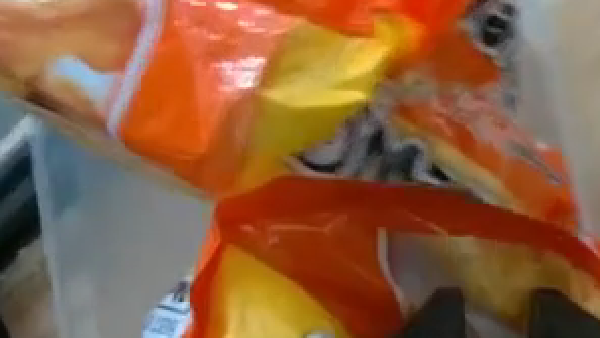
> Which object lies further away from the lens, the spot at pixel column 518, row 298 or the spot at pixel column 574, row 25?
the spot at pixel column 574, row 25
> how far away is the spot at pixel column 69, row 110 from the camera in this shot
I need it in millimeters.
108 millimetres
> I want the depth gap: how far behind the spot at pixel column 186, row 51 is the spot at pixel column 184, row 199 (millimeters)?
140 millimetres
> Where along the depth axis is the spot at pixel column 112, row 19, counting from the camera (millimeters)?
102 millimetres
